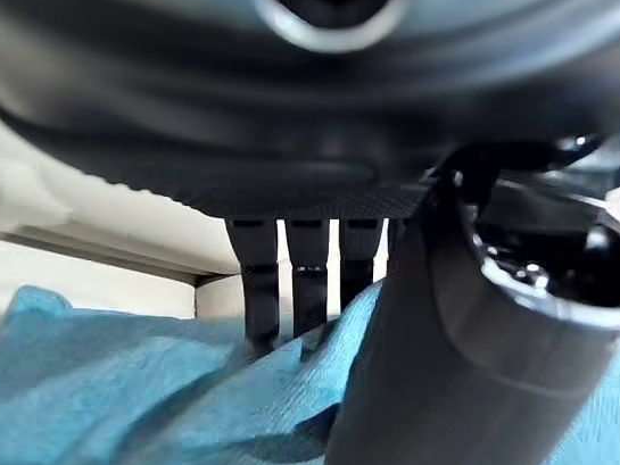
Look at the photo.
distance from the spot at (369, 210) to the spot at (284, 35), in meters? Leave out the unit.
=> 0.044
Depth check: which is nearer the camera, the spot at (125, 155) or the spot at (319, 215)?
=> spot at (125, 155)
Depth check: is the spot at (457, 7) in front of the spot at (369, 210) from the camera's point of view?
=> yep
